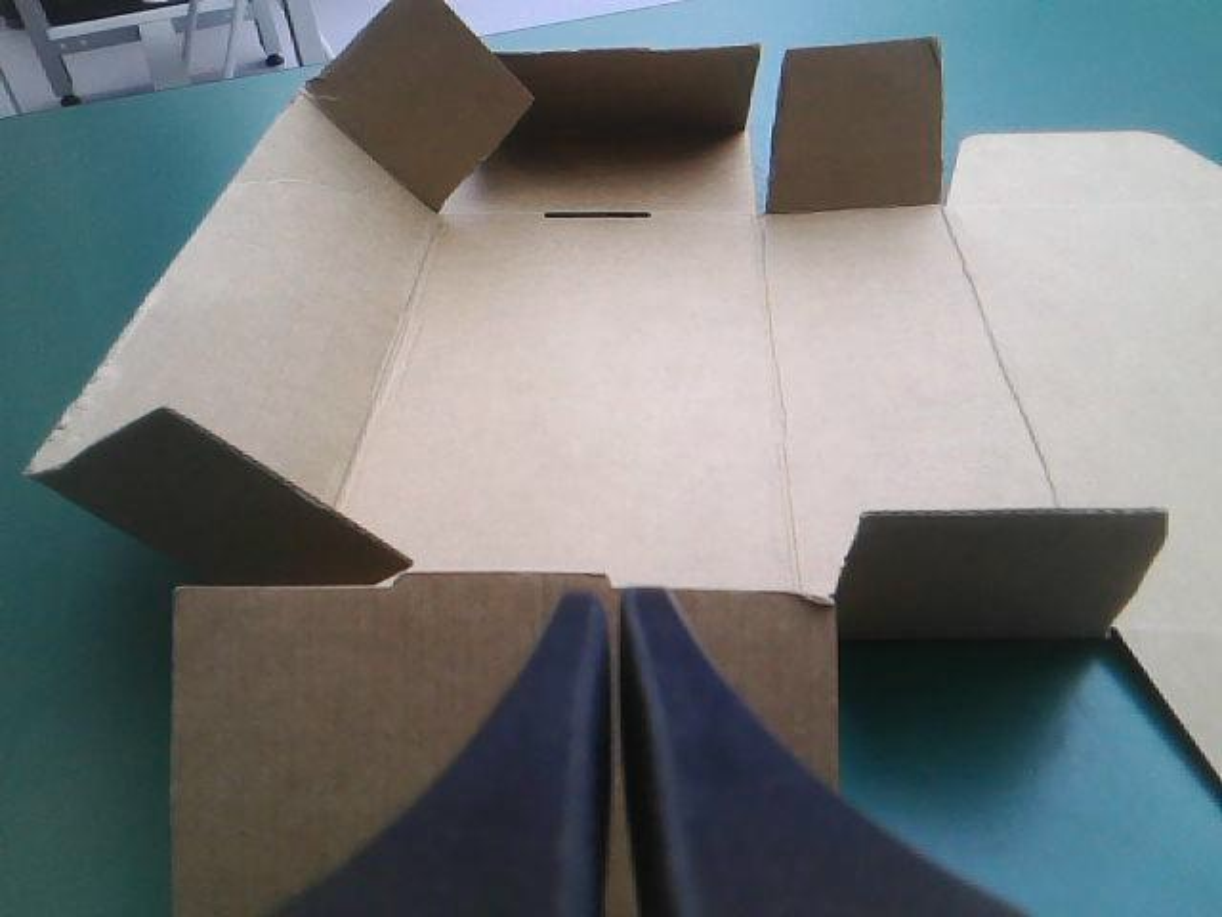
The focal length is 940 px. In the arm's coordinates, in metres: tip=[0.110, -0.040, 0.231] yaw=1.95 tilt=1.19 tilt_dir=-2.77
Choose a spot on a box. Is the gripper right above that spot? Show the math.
Box: at (592, 384)
Where the gripper would land: below the image
Offset right in the image ≈ -0.004 m
Offset up in the image ≈ 0.221 m
Image right, in the arm's axes = (cos(yaw), sin(yaw)) = (cos(1.95), sin(1.95)) = (-0.370, 0.929)
Image up, in the arm's axes = (-sin(yaw), cos(yaw)) = (-0.929, -0.370)
Move = offset right × image right + offset up × image up = -0.004 × (-0.370, 0.929) + 0.221 × (-0.929, -0.370) = (-0.204, -0.085) m
New position = tip + move = (0.110, -0.040) + (-0.204, -0.085) = (-0.094, -0.125) m
Length of the move = √((-0.204)² + (-0.085)²) = 0.221 m
Lined up (within 0.02 m)? 0.221 ≥ 0.02, so no
